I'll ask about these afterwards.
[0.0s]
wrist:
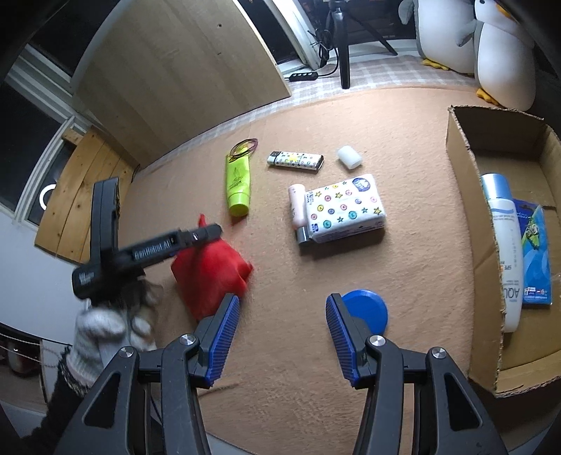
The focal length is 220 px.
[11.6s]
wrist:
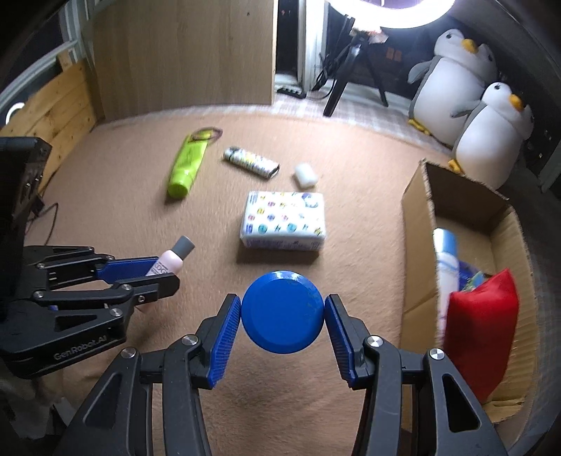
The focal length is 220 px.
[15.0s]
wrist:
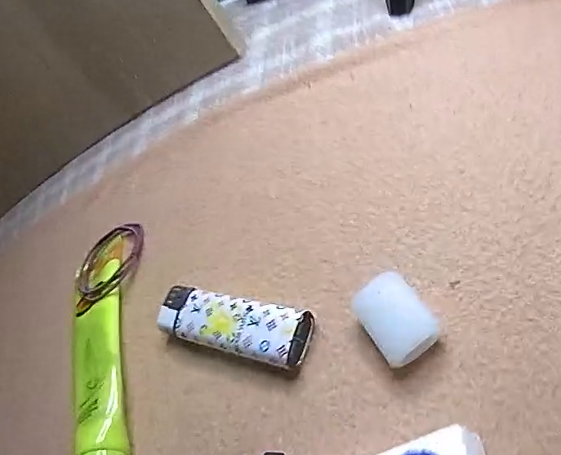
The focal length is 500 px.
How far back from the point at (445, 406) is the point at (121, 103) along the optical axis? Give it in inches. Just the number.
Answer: 8.9
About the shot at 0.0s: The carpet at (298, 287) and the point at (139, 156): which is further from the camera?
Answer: point at (139, 156)
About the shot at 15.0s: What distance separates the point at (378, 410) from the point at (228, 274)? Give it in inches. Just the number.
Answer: 4.0
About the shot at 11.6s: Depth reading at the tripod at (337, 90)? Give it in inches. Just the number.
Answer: 12.2
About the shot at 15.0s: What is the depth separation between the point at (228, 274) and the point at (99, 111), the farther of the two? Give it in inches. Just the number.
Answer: 5.8
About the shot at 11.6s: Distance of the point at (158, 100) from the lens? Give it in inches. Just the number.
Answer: 15.1
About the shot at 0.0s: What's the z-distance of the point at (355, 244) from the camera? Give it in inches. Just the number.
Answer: 8.1
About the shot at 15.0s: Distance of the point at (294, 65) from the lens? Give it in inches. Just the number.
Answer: 11.6
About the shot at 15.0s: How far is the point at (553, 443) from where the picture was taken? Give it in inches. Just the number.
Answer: 4.8
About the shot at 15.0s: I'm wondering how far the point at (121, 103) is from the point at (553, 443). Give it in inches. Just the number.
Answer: 14.3
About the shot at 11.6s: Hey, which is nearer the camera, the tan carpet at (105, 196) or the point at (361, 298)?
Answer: point at (361, 298)
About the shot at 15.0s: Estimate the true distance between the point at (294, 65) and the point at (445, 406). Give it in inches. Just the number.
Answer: 8.6
